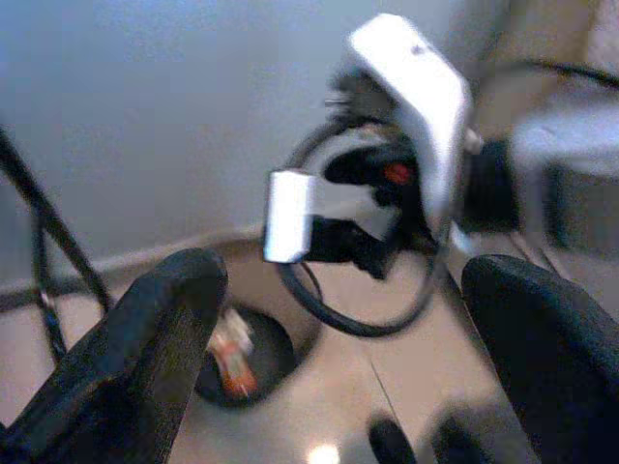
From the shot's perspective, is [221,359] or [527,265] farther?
[221,359]

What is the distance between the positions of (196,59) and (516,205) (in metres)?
0.459

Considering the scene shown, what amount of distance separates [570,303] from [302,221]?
0.291 ft

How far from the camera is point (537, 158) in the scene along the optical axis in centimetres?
16.9

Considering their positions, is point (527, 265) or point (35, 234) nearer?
point (527, 265)

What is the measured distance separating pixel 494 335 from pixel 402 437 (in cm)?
74.0

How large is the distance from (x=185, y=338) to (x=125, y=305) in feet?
0.048

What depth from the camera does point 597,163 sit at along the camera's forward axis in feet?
0.510

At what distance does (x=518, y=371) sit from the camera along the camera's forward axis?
79mm

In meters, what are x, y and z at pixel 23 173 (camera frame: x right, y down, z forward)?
(-0.349, -0.070, 0.470)

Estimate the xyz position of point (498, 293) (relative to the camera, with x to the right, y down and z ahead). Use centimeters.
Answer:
(4.2, 1.4, 8.8)

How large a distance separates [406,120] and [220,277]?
101 millimetres

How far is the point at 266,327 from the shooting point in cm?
75.3

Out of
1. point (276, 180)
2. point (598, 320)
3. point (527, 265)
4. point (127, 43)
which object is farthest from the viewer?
point (127, 43)

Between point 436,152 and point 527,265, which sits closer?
point 527,265

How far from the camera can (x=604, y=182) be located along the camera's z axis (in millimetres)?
152

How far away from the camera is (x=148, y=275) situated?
0.078 m

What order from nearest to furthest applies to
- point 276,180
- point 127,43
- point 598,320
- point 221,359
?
point 598,320
point 276,180
point 127,43
point 221,359

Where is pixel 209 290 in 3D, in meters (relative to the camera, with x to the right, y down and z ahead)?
(-0.024, 0.014, 0.092)

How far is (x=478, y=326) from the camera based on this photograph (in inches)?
3.82

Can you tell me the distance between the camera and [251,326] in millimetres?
749

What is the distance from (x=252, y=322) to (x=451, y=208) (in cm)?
63.8

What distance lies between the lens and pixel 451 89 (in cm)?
15.9
